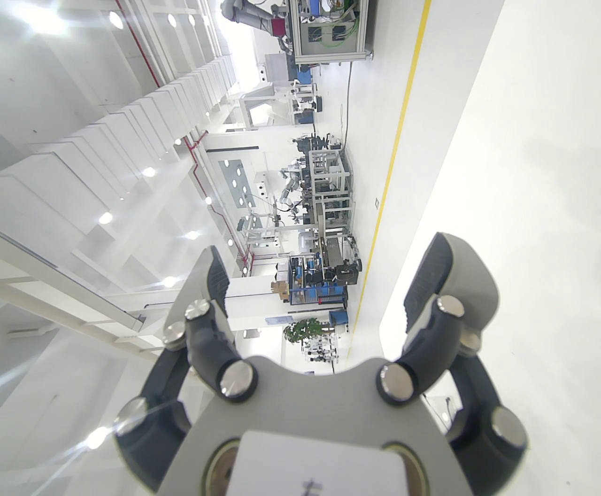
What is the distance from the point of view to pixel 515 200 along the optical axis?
235mm

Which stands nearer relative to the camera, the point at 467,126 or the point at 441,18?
the point at 467,126

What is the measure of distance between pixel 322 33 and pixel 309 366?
34.827 feet

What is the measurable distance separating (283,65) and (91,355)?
13654 mm

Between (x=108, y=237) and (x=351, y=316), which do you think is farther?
(x=108, y=237)

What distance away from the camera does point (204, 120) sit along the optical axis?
12119mm

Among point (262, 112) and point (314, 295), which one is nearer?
point (314, 295)

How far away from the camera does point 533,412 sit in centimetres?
23.5

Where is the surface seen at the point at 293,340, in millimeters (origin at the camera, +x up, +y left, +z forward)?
(-3335, 785, 6425)

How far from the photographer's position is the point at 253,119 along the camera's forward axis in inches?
464.97

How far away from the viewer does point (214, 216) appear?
12294mm

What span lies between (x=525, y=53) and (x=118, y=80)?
1368.6 centimetres

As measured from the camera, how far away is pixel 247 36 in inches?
409.79

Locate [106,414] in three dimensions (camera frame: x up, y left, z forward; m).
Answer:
(-5.349, 6.234, 6.108)

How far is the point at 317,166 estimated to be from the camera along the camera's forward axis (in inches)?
189.00

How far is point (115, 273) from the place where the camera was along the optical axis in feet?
24.283

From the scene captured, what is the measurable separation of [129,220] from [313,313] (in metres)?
8.281
